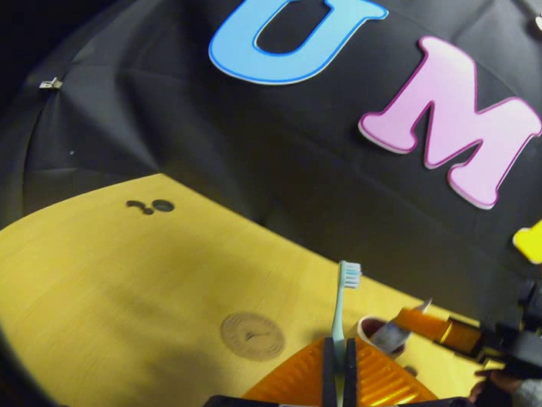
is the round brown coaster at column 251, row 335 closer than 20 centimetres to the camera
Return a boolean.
False
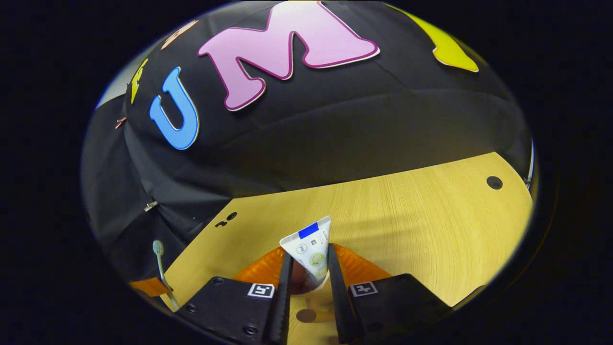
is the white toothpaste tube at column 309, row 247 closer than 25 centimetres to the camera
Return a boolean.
True
